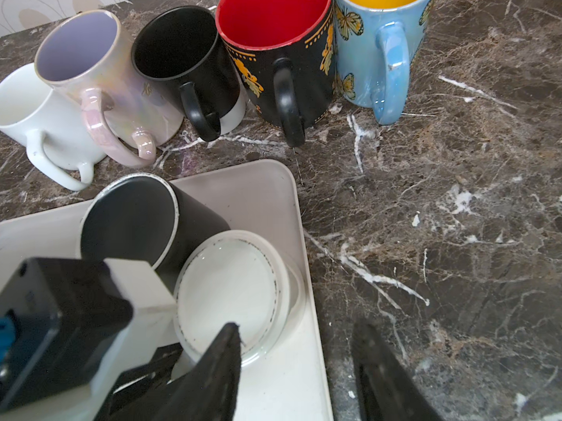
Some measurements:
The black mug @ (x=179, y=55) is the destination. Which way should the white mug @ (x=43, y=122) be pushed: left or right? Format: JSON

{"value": "right"}

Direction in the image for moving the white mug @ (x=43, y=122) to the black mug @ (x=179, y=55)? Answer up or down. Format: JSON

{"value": "up"}

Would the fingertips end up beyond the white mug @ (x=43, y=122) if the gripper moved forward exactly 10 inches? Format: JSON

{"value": true}

